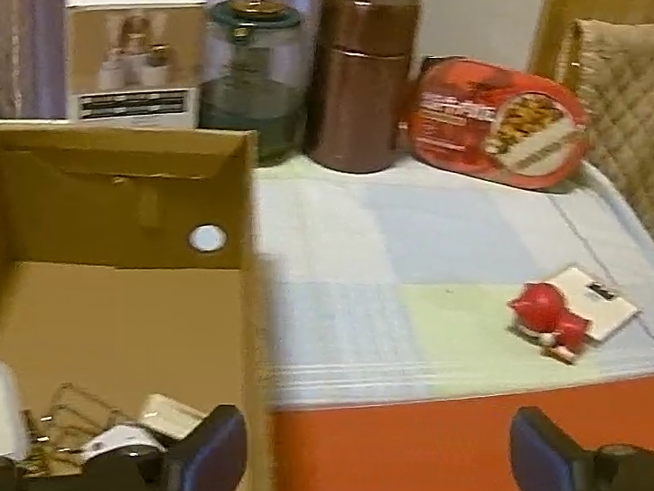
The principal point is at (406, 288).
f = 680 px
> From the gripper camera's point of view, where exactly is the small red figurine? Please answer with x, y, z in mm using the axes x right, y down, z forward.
135, 48, 536
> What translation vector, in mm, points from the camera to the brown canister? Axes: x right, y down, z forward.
-16, -179, 702
